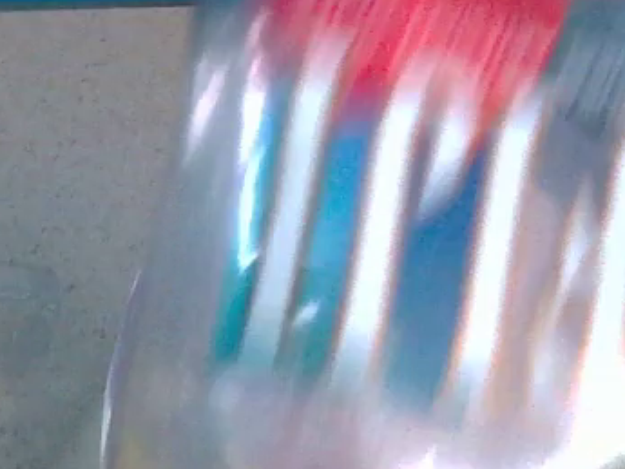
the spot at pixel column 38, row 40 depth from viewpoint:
24.9 in
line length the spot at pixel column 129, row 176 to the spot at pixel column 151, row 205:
1.3 in
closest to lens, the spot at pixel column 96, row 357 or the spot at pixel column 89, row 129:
The spot at pixel column 96, row 357
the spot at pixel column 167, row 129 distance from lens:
26.3 in
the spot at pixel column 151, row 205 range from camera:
23.7 in
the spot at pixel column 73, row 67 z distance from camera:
25.2 in
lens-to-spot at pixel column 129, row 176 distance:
23.9 in
